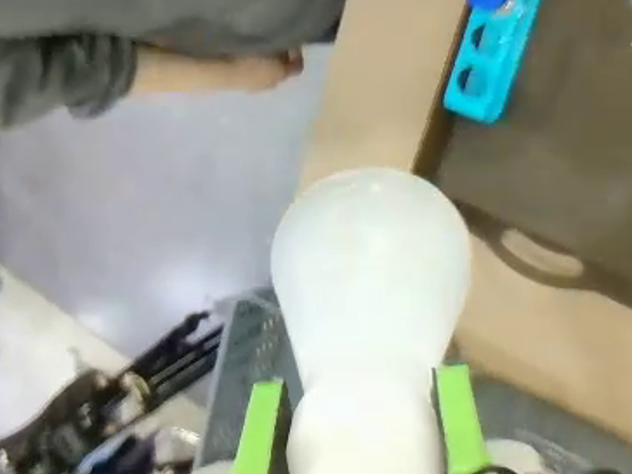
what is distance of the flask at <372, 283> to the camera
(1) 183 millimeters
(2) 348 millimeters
(1)
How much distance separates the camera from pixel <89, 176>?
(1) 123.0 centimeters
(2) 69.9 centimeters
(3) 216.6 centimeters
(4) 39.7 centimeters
(3)
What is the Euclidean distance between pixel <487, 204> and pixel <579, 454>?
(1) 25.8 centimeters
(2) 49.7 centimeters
(1)
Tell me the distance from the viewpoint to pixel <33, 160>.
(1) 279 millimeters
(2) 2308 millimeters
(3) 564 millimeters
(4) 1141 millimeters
(2)
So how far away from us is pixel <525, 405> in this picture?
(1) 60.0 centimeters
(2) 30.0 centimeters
(1)
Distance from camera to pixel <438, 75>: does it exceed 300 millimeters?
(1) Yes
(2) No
(1)
